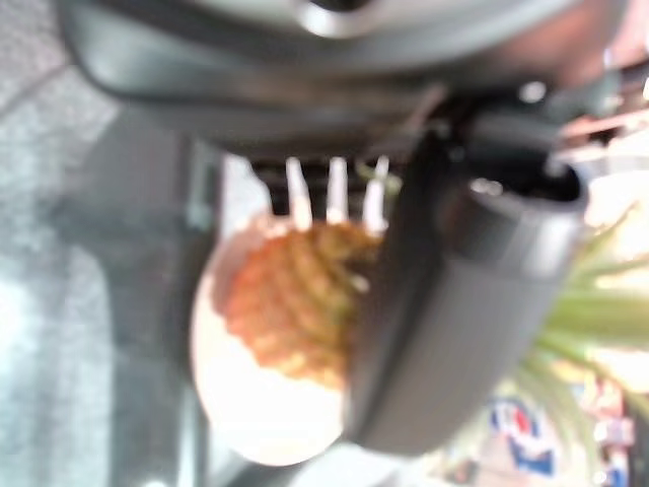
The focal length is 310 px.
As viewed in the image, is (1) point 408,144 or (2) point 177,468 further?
(2) point 177,468

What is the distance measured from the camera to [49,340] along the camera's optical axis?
133 mm

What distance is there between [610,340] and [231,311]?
13.8 cm

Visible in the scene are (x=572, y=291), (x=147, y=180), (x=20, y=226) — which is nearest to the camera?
(x=572, y=291)

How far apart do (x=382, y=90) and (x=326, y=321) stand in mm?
76

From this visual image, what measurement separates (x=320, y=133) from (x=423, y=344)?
0.157 feet

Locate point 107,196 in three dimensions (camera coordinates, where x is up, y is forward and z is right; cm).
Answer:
(3.0, 15.5, -11.6)

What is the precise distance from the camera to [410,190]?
6.1cm

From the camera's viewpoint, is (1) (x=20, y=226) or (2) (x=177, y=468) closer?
(1) (x=20, y=226)

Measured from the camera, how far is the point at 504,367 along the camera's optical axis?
64 mm

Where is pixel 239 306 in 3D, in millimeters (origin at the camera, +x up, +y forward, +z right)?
(-21, 129, -42)

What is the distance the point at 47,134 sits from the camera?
13.9cm

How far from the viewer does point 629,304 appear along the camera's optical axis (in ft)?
0.317

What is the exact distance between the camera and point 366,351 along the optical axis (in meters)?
0.074

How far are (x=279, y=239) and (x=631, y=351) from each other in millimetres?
125

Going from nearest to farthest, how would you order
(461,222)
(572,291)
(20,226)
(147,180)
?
(461,222) → (572,291) → (20,226) → (147,180)

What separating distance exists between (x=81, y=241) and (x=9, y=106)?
64mm

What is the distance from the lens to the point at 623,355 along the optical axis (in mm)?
99

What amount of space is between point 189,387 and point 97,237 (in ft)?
0.307

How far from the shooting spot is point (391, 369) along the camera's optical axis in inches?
2.73

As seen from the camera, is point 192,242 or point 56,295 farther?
point 192,242

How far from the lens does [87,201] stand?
0.485 feet

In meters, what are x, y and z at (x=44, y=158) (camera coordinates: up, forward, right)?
(0.044, 0.137, -0.132)
